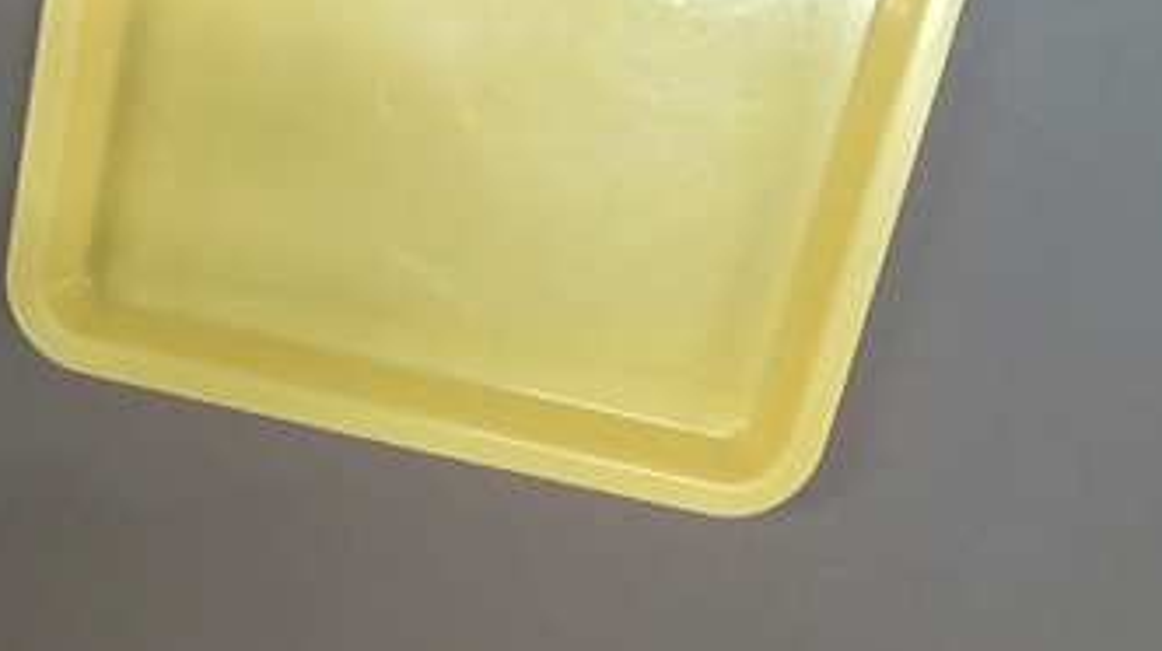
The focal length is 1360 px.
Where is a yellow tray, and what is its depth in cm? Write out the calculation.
Location: (484, 89)
Edges: (47, 6), (897, 199)
Size in pixels = √((897 − 47)² + (199 − 6)²) = 872 px
Physical size ≈ 33.0 cm
Distance from the camera = focal length × physical size / size in pixels = 1360 × 33.0 / 872 = 51.5 cm
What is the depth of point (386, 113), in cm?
54.1
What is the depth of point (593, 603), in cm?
58.9
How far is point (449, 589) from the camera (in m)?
0.59
